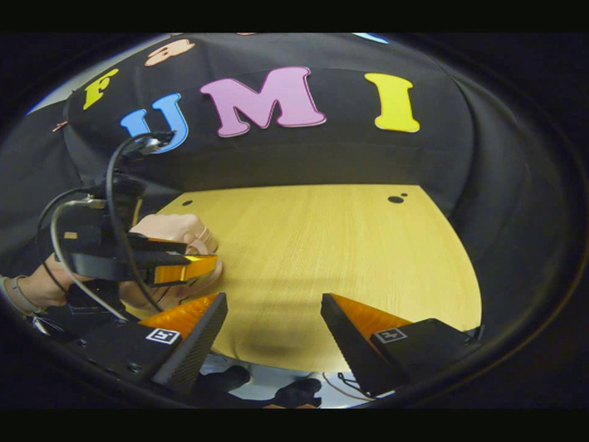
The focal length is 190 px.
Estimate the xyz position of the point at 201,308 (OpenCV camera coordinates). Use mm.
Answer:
(-64, 70, 106)

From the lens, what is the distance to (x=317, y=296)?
12.53 inches

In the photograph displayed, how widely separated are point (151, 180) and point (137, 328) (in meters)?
0.90

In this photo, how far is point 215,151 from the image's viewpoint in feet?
2.09

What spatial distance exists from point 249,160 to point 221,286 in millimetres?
535

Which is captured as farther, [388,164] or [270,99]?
[388,164]

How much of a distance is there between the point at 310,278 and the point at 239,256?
0.19 m

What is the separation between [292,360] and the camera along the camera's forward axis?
0.21 m

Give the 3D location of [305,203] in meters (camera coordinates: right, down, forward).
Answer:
(0.037, -0.066, 0.622)

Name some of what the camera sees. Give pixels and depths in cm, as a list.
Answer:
- case (176, 230): 34.3 cm

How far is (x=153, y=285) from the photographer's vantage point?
154 millimetres

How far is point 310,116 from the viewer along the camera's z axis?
0.51 meters

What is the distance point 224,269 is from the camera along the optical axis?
400 millimetres

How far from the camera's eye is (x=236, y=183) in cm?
78.3

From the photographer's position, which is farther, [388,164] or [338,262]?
[388,164]

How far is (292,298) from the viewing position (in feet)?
1.05

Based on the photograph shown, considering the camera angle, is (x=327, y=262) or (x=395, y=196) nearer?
(x=327, y=262)

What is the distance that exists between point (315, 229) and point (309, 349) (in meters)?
0.34
